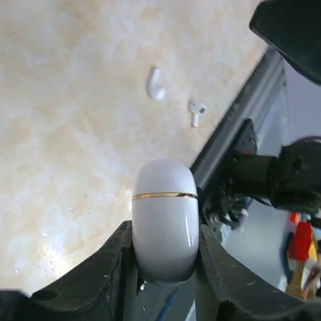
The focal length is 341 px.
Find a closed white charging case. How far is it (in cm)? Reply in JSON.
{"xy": [163, 221], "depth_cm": 10.6}
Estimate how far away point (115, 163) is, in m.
0.299
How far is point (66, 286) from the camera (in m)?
0.080
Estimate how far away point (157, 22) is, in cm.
32.6
